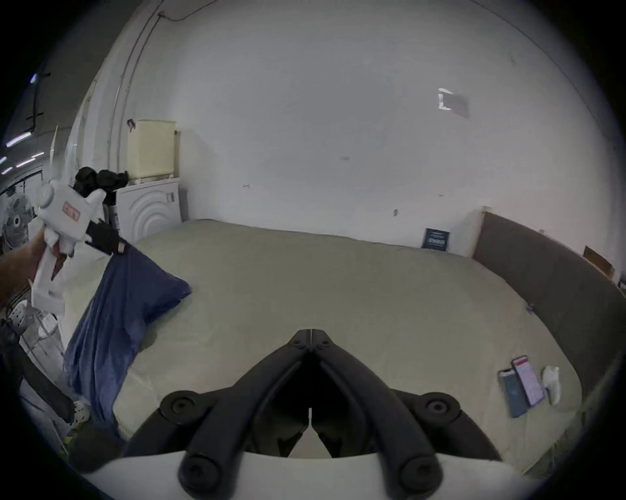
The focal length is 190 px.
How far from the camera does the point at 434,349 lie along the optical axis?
33.2 centimetres

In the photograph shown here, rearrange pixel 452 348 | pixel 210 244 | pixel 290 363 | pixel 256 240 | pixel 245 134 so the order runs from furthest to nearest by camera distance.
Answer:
pixel 245 134 > pixel 256 240 > pixel 210 244 > pixel 452 348 > pixel 290 363

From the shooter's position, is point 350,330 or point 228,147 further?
point 228,147

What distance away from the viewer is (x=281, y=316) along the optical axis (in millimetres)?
432

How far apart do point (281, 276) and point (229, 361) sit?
0.342 metres

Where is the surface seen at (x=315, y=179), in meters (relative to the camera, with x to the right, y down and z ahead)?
(0.016, -0.424, 1.060)

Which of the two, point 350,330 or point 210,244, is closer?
point 350,330

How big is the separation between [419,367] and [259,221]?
47.05 inches

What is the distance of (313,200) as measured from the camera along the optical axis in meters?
1.106

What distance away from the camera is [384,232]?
3.549 feet

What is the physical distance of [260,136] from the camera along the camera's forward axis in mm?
1024

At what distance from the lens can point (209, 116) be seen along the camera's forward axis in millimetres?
1020

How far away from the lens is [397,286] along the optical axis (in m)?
0.591

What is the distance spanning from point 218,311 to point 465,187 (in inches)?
54.25

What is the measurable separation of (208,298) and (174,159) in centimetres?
151.6

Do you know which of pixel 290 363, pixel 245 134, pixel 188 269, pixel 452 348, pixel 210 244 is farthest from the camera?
pixel 245 134

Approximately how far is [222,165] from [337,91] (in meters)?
0.924

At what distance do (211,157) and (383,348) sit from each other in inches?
59.47

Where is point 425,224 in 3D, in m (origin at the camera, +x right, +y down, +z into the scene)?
(0.692, -0.162, 1.003)

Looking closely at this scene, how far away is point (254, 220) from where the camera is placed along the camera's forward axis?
4.062ft

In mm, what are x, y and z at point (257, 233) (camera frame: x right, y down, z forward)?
(-324, -96, 1039)

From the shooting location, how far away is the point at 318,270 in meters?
0.673

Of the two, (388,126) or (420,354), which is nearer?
(420,354)
